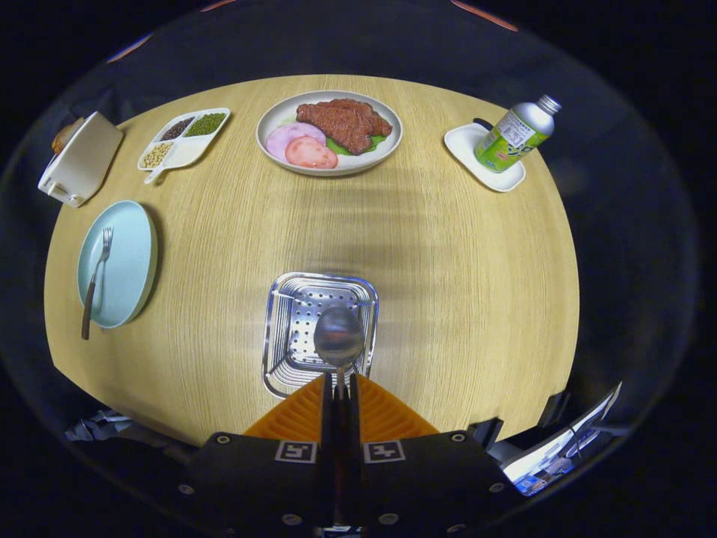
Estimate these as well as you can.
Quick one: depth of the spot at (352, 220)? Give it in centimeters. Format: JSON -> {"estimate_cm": 27.4}
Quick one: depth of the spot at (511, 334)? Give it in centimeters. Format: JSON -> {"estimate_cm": 26.4}
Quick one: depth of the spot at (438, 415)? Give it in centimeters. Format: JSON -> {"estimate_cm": 24.1}
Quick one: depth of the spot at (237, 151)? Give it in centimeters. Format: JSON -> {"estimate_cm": 28.5}
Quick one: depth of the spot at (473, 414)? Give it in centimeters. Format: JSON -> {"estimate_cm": 24.3}
